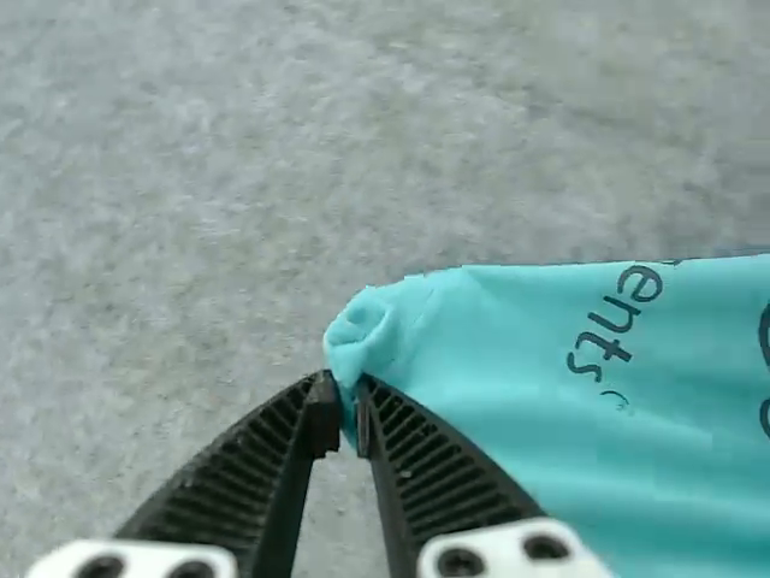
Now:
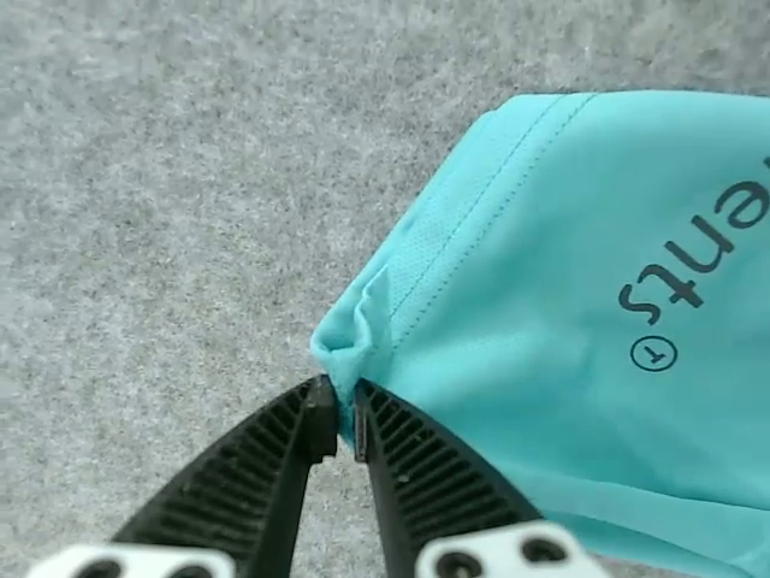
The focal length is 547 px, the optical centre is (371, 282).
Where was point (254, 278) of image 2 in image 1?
hidden
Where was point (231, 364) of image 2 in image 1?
hidden
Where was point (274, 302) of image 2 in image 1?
hidden
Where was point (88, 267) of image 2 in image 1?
[167, 376]
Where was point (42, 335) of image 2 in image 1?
[116, 426]
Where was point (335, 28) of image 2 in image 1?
[395, 225]
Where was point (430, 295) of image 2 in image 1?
hidden
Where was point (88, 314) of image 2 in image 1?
[158, 415]
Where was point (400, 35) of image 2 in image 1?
[443, 237]
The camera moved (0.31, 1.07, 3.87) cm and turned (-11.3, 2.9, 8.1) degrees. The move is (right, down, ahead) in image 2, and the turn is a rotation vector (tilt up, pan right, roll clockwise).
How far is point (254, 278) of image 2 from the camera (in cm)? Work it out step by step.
Same point in image 1: hidden, so can't triangulate
Depth by eye ~ 16.9 cm
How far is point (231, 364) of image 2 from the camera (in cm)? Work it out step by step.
Same point in image 1: hidden, so can't triangulate
Depth by eye ~ 17.7 cm
